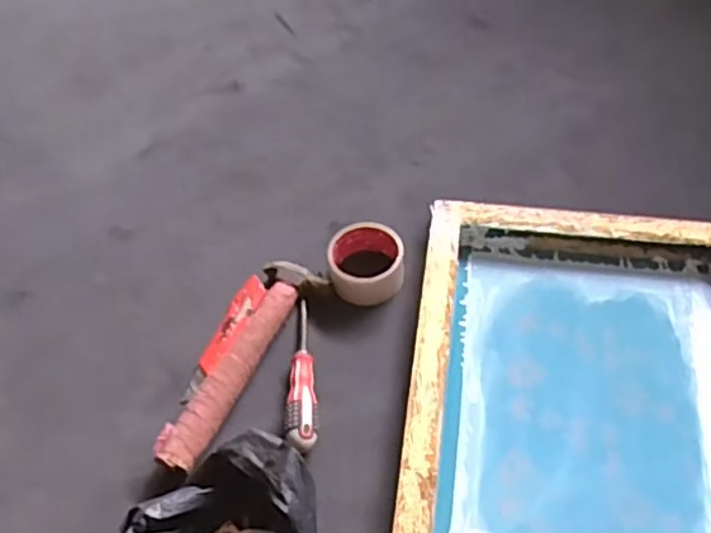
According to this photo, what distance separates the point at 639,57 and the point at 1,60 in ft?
3.194

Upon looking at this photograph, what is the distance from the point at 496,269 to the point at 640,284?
0.162 metres

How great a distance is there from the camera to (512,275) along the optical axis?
2.657ft

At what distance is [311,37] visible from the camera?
3.556 feet

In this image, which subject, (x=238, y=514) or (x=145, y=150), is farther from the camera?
(x=145, y=150)

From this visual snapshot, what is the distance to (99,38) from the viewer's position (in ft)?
3.609

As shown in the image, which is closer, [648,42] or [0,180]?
[0,180]

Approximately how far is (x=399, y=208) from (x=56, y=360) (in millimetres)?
433

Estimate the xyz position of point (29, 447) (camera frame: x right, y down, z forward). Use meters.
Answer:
(-0.333, 0.186, 0.728)

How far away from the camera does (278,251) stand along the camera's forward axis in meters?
0.853

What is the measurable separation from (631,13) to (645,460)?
725 mm

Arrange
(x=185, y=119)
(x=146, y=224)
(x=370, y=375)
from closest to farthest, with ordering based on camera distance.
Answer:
(x=370, y=375)
(x=146, y=224)
(x=185, y=119)

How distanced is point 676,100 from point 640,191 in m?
0.226

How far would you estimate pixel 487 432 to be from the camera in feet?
2.280

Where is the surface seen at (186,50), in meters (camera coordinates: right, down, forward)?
(-0.255, -0.328, 1.071)

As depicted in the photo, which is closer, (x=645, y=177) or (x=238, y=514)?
(x=238, y=514)

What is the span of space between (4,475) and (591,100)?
857 millimetres

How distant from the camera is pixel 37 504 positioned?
0.690 meters

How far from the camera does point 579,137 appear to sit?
36.98 inches

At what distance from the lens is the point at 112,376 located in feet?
2.552

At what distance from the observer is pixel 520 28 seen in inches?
42.70

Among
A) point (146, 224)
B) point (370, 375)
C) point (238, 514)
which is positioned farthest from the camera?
point (146, 224)

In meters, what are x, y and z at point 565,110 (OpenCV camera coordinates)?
(0.293, -0.217, 0.973)
